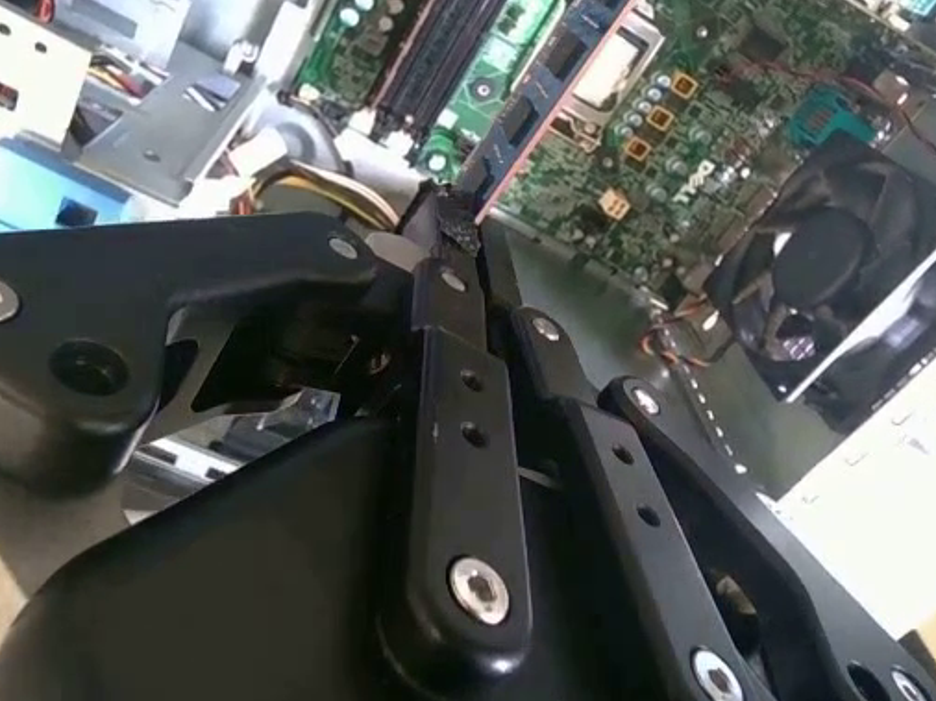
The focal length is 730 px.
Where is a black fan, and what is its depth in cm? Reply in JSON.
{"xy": [861, 269], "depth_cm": 27.2}
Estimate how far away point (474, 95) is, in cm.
35.8
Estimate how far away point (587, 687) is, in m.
0.066
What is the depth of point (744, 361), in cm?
33.9
